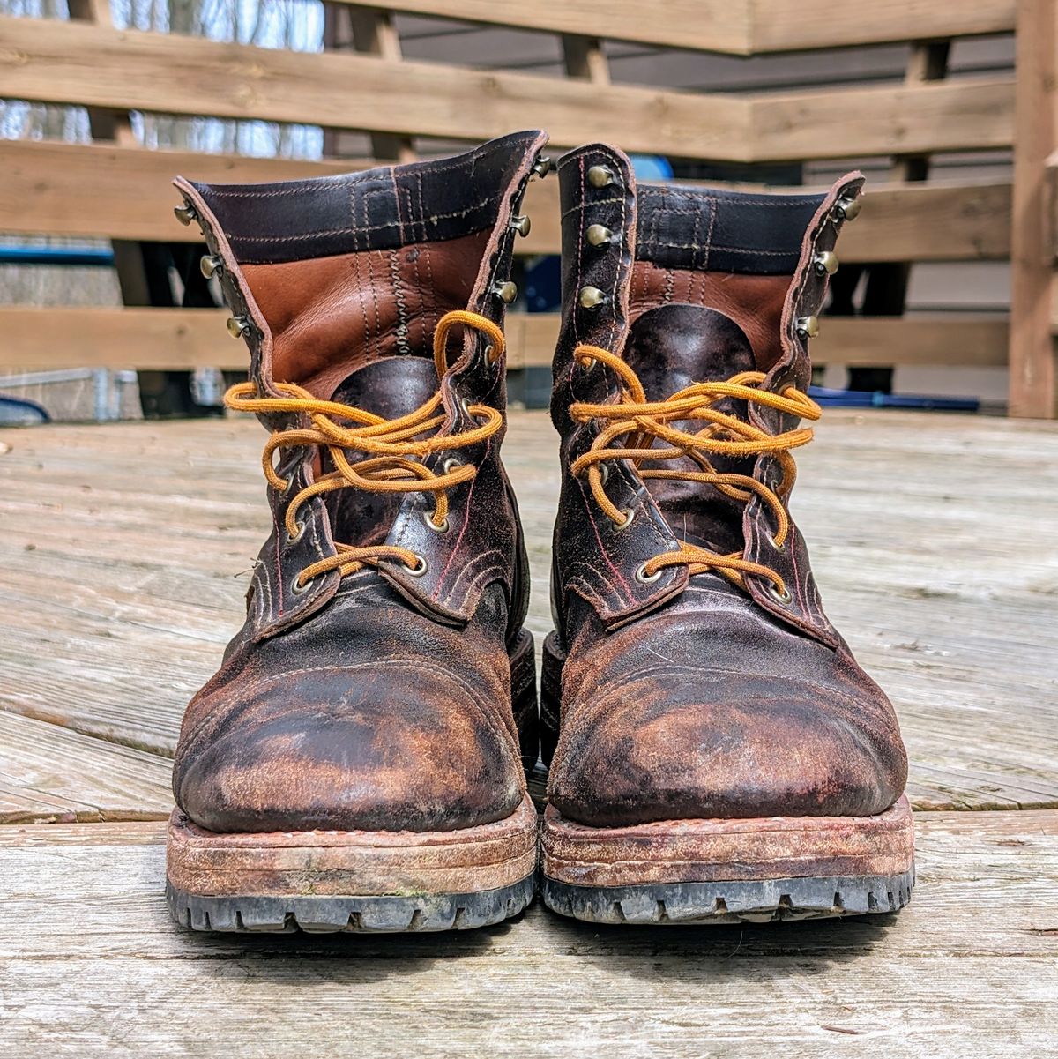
Query: depth from camera for the lug rubber outsole at (351, 877)
(in centimetres)
Result: 54 cm.
Query: Distance of the boot toe cap at (726, 749) from the lens? (in centimetres)
Result: 56 cm.
Query: At what distance from the camera does the boot shaft at (379, 361) appear? (in centimetres)
Result: 69 cm.
Query: Would the spot at (35, 875) be more than 30 cm from the camera in this shot?
Result: Yes.
Query: Distance, the spot at (651, 645) to the distressed leather boot at (371, 564)? (in centimetres)
Result: 10 cm.
Query: Could you check if the distressed leather boot at (371, 564) is closer to the camera than 80 cm?
Result: Yes.
